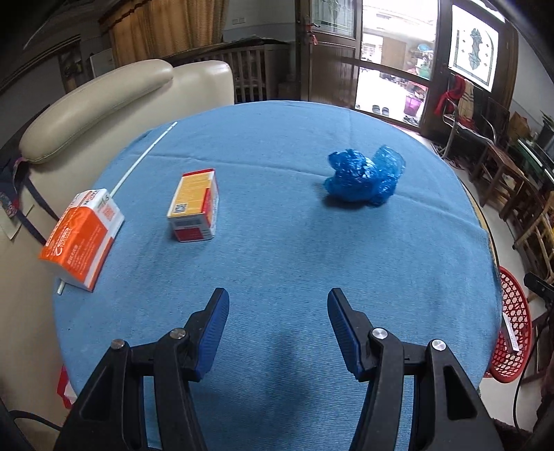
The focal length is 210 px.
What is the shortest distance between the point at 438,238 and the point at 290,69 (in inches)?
89.79

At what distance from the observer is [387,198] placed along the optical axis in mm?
289

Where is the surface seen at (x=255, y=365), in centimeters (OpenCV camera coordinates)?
(-1.9, 11.0, 16.1)

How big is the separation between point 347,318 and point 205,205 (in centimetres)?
18.8

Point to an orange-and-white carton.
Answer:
(81,239)

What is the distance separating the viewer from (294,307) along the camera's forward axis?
0.639 ft

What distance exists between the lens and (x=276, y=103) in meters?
0.589

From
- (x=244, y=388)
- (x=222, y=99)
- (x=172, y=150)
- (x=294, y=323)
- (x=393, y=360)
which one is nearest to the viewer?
(x=393, y=360)

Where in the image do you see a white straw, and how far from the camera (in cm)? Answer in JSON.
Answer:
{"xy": [131, 168], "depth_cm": 37.7}

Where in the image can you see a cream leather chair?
(93, 100)

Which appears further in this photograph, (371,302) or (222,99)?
(222,99)

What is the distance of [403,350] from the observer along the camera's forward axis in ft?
0.202

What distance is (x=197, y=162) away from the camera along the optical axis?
1.201 ft

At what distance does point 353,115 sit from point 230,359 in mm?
662

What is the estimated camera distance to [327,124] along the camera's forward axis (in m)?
0.467

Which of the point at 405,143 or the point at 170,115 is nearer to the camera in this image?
the point at 405,143

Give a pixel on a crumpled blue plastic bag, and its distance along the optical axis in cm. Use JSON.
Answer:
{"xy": [365, 177], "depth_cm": 24.0}

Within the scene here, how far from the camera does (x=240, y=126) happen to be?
46.6 cm

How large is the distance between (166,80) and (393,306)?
2.564 ft

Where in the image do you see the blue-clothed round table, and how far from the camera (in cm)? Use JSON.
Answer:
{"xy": [277, 243], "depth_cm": 24.4}

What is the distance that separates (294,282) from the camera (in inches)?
8.33

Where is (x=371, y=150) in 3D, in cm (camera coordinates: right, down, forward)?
(19.9, -18.5, 38.6)

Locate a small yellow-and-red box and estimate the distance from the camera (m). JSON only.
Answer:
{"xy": [193, 204], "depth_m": 0.221}
